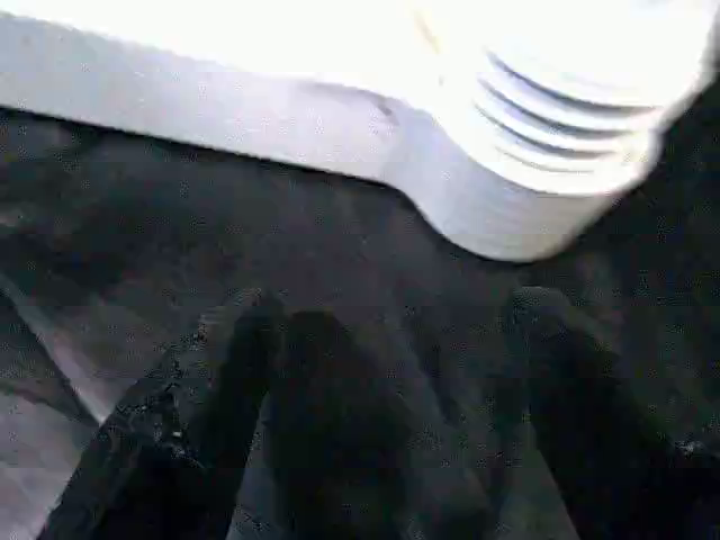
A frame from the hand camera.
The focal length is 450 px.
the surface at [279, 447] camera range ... 0.103 m
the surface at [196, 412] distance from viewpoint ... 0.067 m
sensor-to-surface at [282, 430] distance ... 0.105 m
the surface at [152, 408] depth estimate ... 0.066 m
